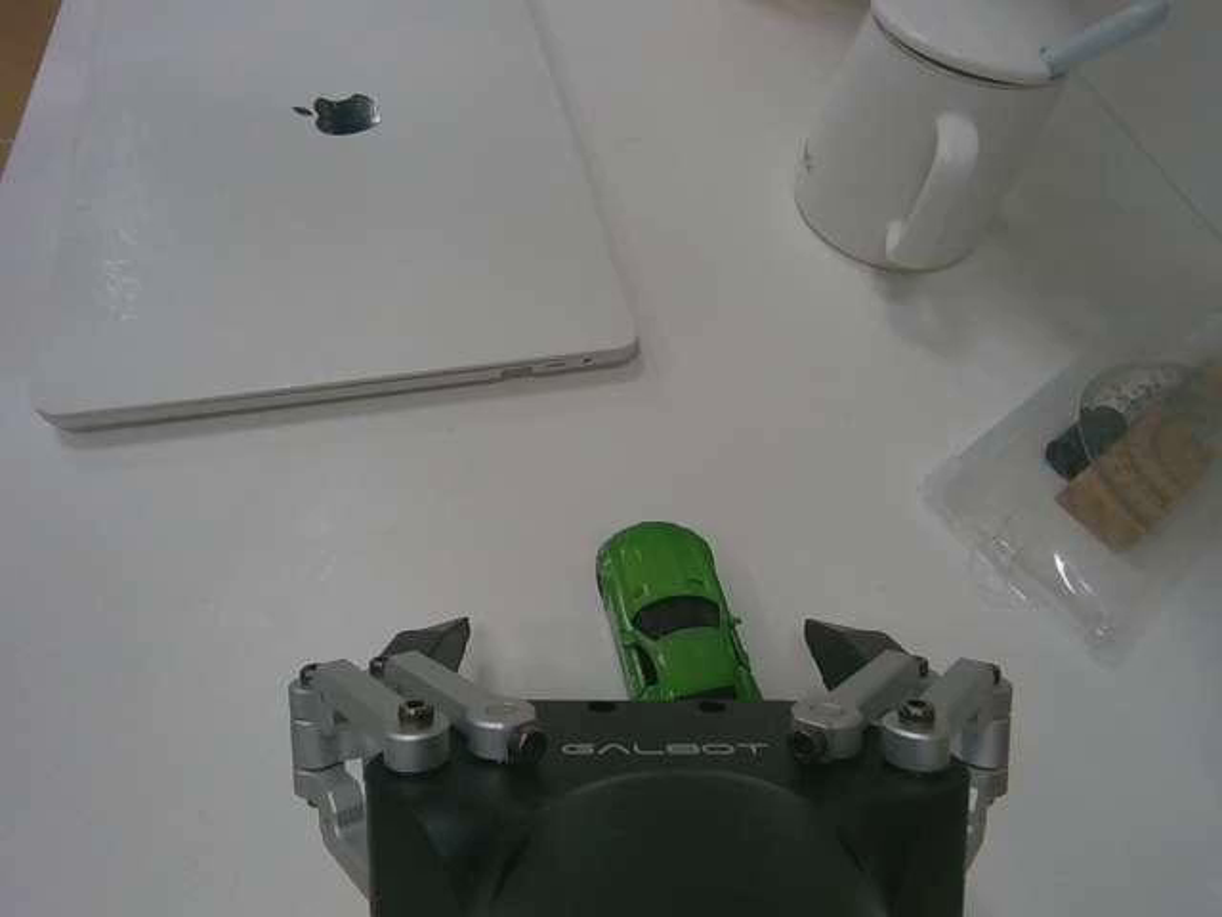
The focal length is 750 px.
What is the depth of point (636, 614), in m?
0.225
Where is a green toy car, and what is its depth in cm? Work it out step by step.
Pixel: (663, 600)
Edges: (614, 636), (726, 603)
Size in the image = √((726 - 614)² + (636 - 603)²) = 117 px
Actual size ≈ 3.6 cm
Depth = focal length · actual size / size in the image = 750 · 3.6 / 117 = 23.1 cm
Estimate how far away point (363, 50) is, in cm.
37.3
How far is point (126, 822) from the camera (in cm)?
20.0
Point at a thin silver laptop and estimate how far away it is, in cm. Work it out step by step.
Pixel: (333, 201)
Edges: (65, 218), (579, 157)
Size in the image = √((579 - 65)² + (218 - 157)²) = 518 px
Actual size ≈ 21.6 cm
Depth = focal length · actual size / size in the image = 750 · 21.6 / 518 = 31.3 cm
